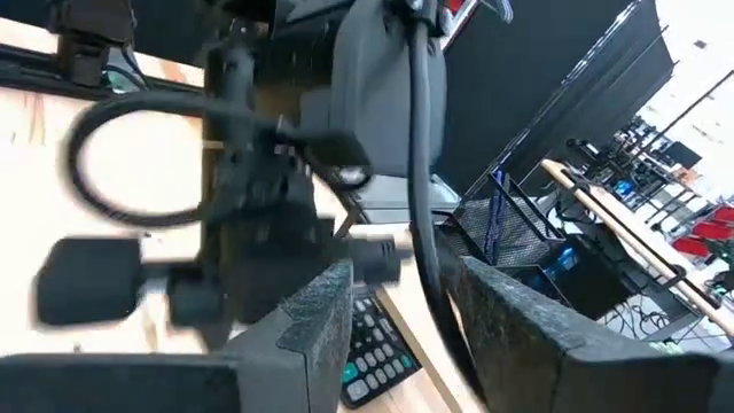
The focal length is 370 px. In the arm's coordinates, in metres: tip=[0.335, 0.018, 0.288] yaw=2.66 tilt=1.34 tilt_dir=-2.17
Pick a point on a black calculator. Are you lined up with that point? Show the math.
Black calculator: at (373, 343)
Spot straight below the gripper: below the image
Offset right in the image ≈ 0.148 m
Offset up in the image ≈ 0.200 m
Image right, in the arm's axes = (cos(yaw), sin(yaw)) = (cos(2.66), sin(2.66)) = (-0.886, 0.463)
Image up, in the arm's axes = (-sin(yaw), cos(yaw)) = (-0.463, -0.886)
Move = offset right * image right + offset up * image up = 0.148 * (-0.886, 0.463) + 0.200 * (-0.463, -0.886) = (-0.224, -0.109) m
Target = tip + move = (0.335, 0.018) + (-0.224, -0.109) = (0.111, -0.091) m
Length of the move = sqrt((-0.224)^2 + (-0.109)^2) = 0.249 m
Lined up (within 0.02 m)? 0.249 >= 0.02, so no
